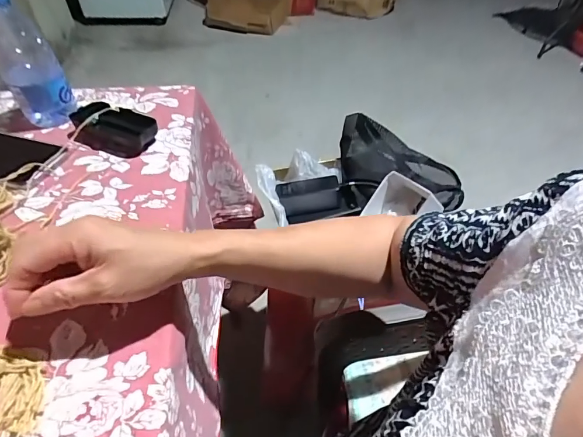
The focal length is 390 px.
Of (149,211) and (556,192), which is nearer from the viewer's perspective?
(556,192)

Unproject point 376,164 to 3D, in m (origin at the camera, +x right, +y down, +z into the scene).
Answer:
(0.192, -0.119, 0.861)

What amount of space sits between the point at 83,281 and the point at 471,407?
26.8 centimetres

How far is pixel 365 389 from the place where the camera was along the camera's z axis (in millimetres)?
586

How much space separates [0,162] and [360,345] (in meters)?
0.515

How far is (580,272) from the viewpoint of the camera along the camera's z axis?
0.187 metres

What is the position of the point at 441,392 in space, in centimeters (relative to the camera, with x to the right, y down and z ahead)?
(9.1, 10.6, 22.8)

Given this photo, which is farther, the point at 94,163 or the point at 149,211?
the point at 94,163

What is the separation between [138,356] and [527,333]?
0.935ft

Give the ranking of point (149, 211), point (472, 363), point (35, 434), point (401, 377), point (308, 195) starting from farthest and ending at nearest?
1. point (308, 195)
2. point (401, 377)
3. point (149, 211)
4. point (35, 434)
5. point (472, 363)

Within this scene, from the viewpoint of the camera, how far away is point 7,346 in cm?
33.6

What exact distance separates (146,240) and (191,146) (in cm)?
26.3

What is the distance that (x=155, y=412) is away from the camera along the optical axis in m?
0.299

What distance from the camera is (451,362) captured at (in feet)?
0.790

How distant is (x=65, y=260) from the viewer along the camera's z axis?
0.295m

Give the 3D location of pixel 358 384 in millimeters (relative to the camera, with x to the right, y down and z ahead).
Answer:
(105, 257, 592)

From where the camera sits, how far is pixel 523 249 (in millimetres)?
227

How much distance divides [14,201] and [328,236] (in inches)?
13.49

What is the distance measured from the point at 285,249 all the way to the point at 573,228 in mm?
224

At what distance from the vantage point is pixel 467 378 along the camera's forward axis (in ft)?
0.707

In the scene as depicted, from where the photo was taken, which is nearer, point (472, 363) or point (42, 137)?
point (472, 363)

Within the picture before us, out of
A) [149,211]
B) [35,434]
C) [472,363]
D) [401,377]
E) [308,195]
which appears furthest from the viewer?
[308,195]

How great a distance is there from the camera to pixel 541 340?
7.16 inches
